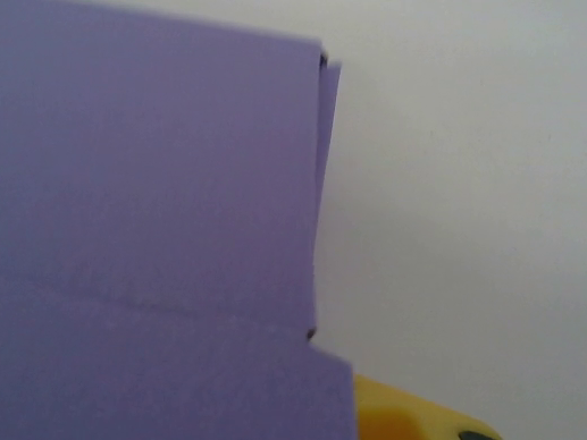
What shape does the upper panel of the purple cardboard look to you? Roughly rectangular
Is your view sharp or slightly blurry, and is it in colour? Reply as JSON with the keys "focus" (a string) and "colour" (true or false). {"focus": "slightly blurry", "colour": true}
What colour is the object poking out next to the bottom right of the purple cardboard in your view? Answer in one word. Yellow
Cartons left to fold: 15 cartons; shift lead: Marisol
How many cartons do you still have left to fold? I have 15 cartons left to fold.
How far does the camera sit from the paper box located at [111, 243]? Approximately 110 mm
